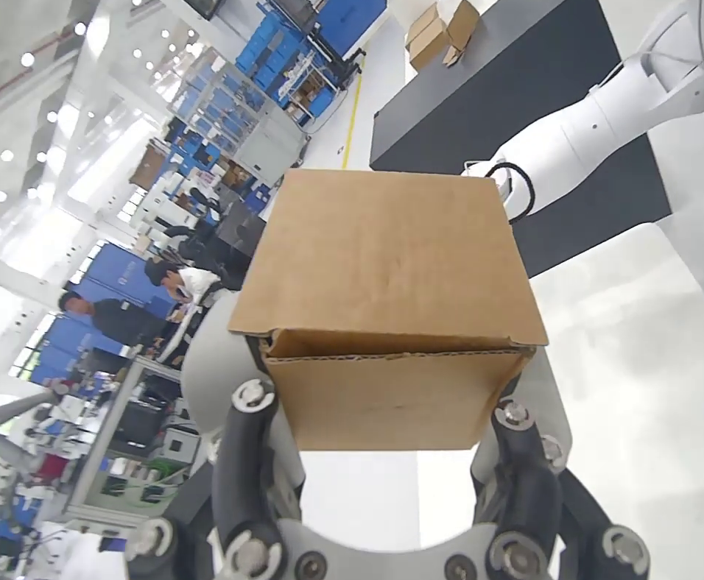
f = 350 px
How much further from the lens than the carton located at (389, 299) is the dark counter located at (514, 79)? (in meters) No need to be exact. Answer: 0.9m
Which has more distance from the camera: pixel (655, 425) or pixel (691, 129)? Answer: pixel (691, 129)
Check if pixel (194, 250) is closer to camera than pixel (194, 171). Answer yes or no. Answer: yes
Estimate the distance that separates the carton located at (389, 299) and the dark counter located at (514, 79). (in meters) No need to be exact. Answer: 1.1m
